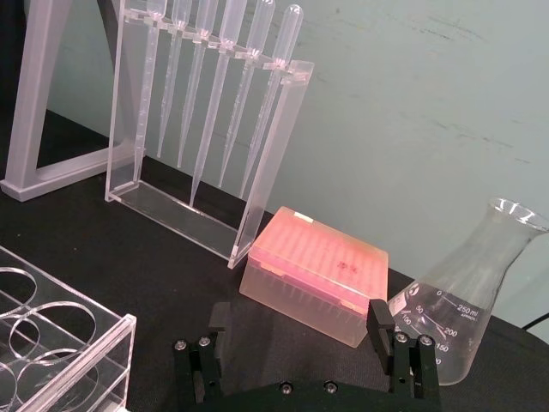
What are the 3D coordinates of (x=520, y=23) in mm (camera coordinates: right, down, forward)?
(371, -276, 505)

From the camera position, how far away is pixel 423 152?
24.85 inches

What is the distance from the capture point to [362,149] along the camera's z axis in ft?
2.182

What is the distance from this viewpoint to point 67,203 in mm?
329

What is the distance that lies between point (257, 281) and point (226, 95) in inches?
20.47

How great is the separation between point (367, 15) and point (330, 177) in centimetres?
30.3

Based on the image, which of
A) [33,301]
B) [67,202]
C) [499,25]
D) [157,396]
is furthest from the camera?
[499,25]

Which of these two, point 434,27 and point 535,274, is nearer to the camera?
point 434,27

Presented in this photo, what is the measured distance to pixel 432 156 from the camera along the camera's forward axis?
0.629 m

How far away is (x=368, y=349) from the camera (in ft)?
0.945

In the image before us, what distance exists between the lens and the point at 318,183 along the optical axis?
727 mm

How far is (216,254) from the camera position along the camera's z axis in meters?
0.330

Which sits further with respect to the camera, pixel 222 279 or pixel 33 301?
pixel 222 279

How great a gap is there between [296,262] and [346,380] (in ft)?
0.319

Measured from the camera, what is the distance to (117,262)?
285mm

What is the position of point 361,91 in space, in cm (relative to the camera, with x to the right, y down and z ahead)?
(16.0, -21.1, 61.8)

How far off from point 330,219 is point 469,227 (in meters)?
0.277

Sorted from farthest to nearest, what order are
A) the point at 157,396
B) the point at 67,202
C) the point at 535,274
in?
1. the point at 535,274
2. the point at 67,202
3. the point at 157,396

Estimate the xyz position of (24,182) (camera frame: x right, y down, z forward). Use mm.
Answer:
(-227, -22, 305)

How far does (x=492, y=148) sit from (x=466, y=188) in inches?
3.29

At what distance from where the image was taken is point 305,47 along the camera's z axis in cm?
62.1

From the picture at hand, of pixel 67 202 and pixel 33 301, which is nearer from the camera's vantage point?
pixel 33 301

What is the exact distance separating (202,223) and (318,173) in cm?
40.2
